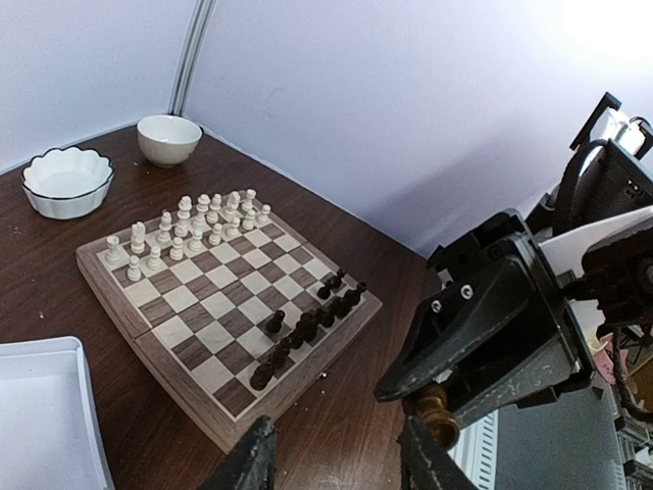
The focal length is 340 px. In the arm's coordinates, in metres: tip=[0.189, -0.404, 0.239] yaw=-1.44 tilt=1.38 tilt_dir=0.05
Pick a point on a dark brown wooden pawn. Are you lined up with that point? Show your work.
Dark brown wooden pawn: pixel (263, 373)
Where the gripper would land if lowered vertically: below the picture
Gap right in the picture ≈ -0.004 m
Gap up in the picture ≈ 0.125 m
Picture right, in the arm's axes = (cos(yaw), sin(yaw)) = (cos(-1.44), sin(-1.44)) = (0.130, -0.991)
Picture up, in the arm's axes = (-sin(yaw), cos(yaw)) = (0.991, 0.130)
Move = gap right × picture right + gap up × picture up = -0.004 × (0.130, -0.991) + 0.125 × (0.991, 0.130) = (0.123, 0.020) m
New position = tip + move = (0.189, -0.404) + (0.123, 0.020) = (0.312, -0.384) m
Distance to move = √(0.123² + 0.020²) = 0.125 m
Lined up (within 0.02 m)? 0.125 ≥ 0.02, so no
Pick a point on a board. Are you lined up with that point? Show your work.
Board: pixel (194, 316)
Where the gripper would land if lowered vertically: below the picture
Gap right in the picture ≈ -0.083 m
Gap up in the picture ≈ 0.182 m
Picture right, in the arm's axes = (cos(yaw), sin(yaw)) = (cos(-1.44), sin(-1.44)) = (0.130, -0.991)
Picture up, in the arm's axes = (-sin(yaw), cos(yaw)) = (0.991, 0.130)
Move = gap right × picture right + gap up × picture up = -0.083 × (0.130, -0.991) + 0.182 × (0.991, 0.130) = (0.170, 0.106) m
New position = tip + move = (0.189, -0.404) + (0.170, 0.106) = (0.359, -0.298) m
Distance to move = √(0.170² + 0.106²) = 0.200 m
Lined up (within 0.02 m)? 0.200 ≥ 0.02, so no
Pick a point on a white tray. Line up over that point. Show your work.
White tray: pixel (55, 398)
Where the gripper would land if lowered vertically: below the picture
Gap right in the picture ≈ -0.184 m
Gap up in the picture ≈ 0.052 m
Picture right, in the arm's axes = (cos(yaw), sin(yaw)) = (cos(-1.44), sin(-1.44)) = (0.130, -0.991)
Picture up, in the arm's axes = (-sin(yaw), cos(yaw)) = (0.991, 0.130)
Move = gap right × picture right + gap up × picture up = -0.184 × (0.130, -0.991) + 0.052 × (0.991, 0.130) = (0.028, 0.189) m
New position = tip + move = (0.189, -0.404) + (0.028, 0.189) = (0.217, -0.215) m
Distance to move = √(0.028² + 0.189²) = 0.191 m
Lined up before the move (within 0.02 m)? 0.191 ≥ 0.02, so no
